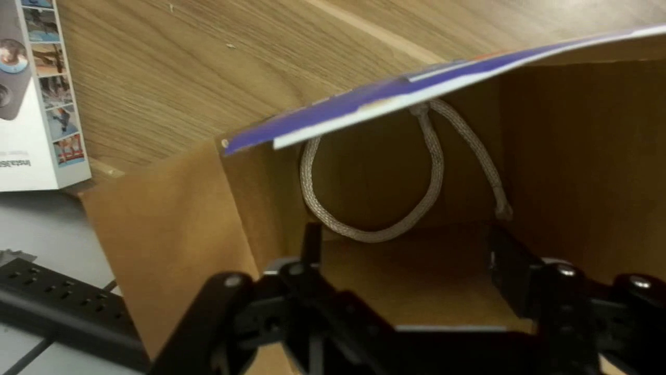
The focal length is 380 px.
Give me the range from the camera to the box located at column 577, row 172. ~31.1 cm
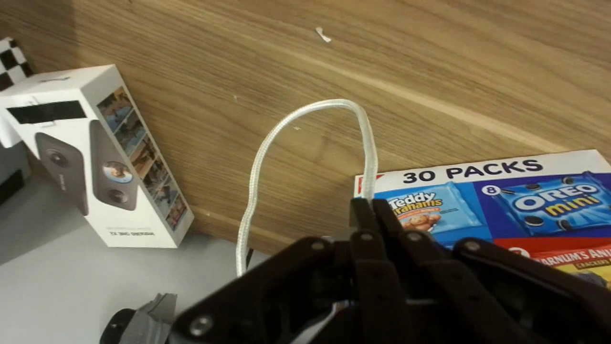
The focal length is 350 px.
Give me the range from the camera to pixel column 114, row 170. ~38.6 cm
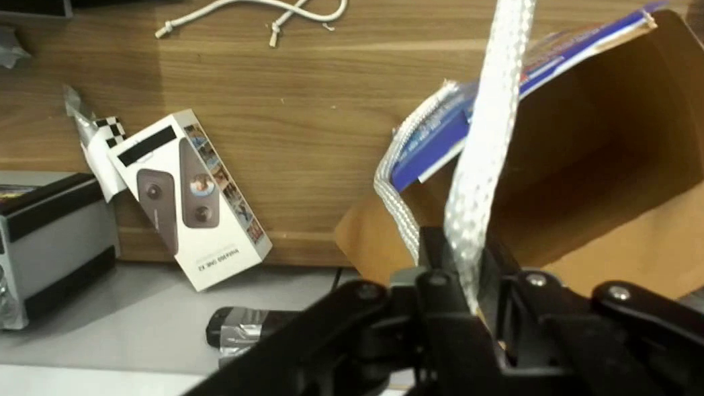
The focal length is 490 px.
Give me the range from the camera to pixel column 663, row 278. ~45.9 cm
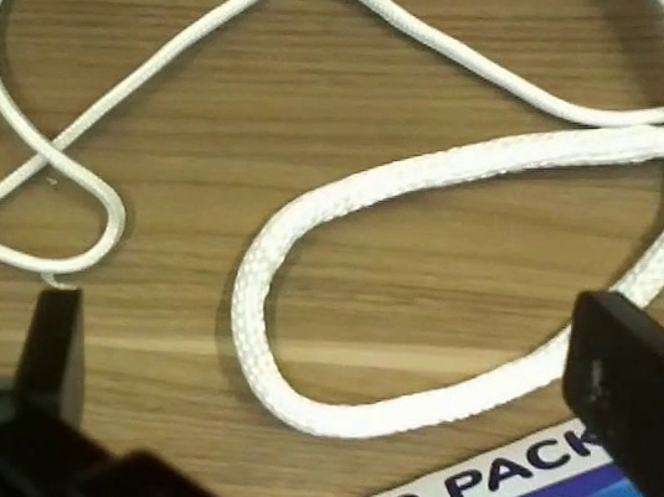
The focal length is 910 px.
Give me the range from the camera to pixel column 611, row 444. ~15.9 cm
